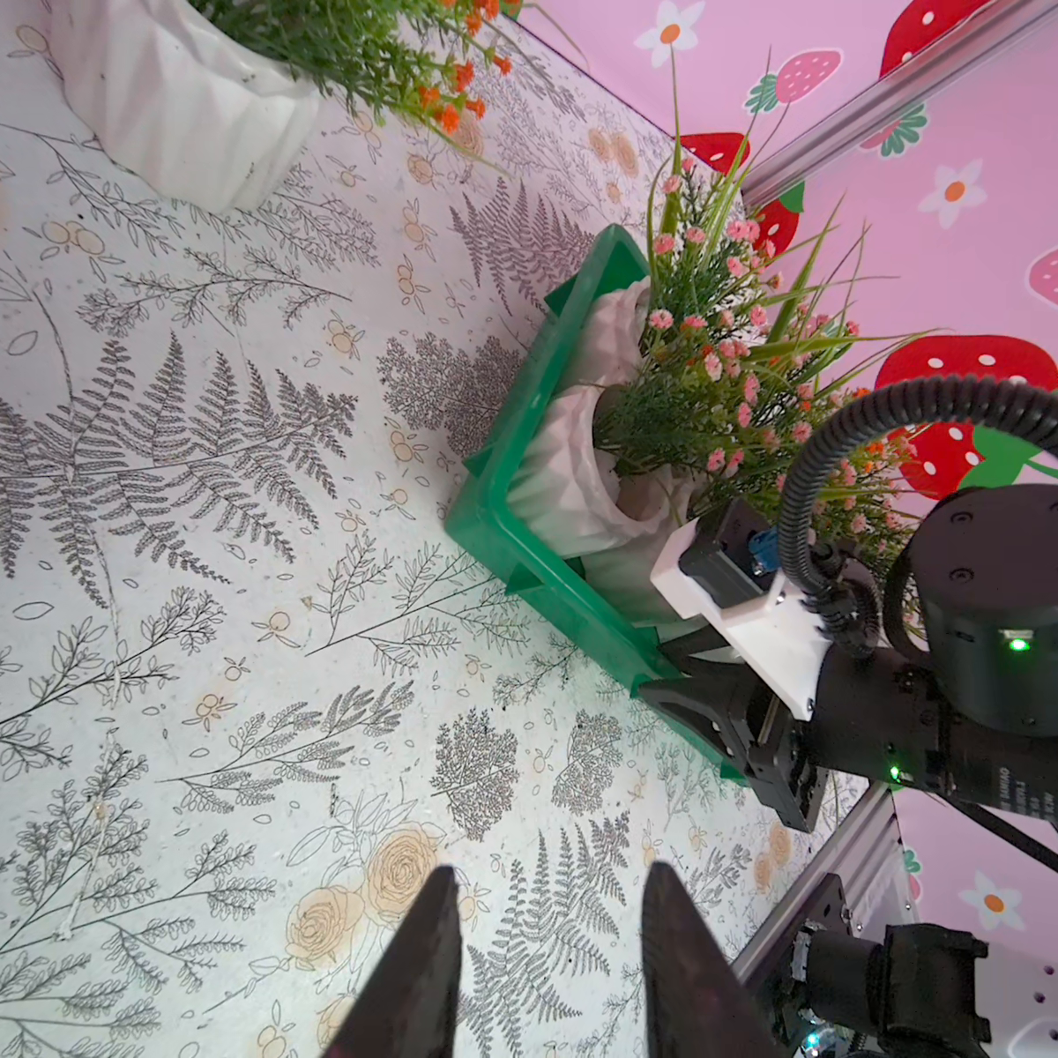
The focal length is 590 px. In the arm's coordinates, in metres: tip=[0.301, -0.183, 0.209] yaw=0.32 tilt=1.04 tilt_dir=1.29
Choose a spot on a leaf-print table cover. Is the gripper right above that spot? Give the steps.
Leaf-print table cover: pixel (142, 689)
Where the gripper would land: (213, 807)
Offset right in the picture ≈ -0.031 m
Offset up in the picture ≈ 0.041 m
Picture right, in the arm's axes = (cos(yaw), sin(yaw)) = (cos(0.32), sin(0.32)) = (0.949, 0.315)
Picture up, in the arm's axes = (-sin(yaw), cos(yaw)) = (-0.315, 0.949)
Move = offset right * picture right + offset up * picture up = -0.031 * (0.949, 0.315) + 0.041 * (-0.315, 0.949) = (-0.042, 0.029) m
New position = tip + move = (0.301, -0.183) + (-0.042, 0.029) = (0.259, -0.154) m
Distance to move = sqrt((-0.042)^2 + 0.029^2) = 0.051 m
Lined up (within 0.02 m)? 0.051 >= 0.02, so no
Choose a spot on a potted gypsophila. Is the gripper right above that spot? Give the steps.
Potted gypsophila: pixel (201, 82)
Where the gripper would land: (213, 807)
Offset right in the picture ≈ -0.061 m
Offset up in the picture ≈ 0.234 m
Picture right, in the arm's axes = (cos(yaw), sin(yaw)) = (cos(0.32), sin(0.32)) = (0.949, 0.315)
Picture up, in the arm's axes = (-sin(yaw), cos(yaw)) = (-0.315, 0.949)
Move = offset right * picture right + offset up * picture up = -0.061 * (0.949, 0.315) + 0.234 * (-0.315, 0.949) = (-0.132, 0.203) m
New position = tip + move = (0.301, -0.183) + (-0.132, 0.203) = (0.169, 0.020) m
Distance to move = sqrt((-0.132)^2 + 0.203^2) = 0.242 m
Lined up (within 0.02 m)? 0.242 >= 0.02, so no
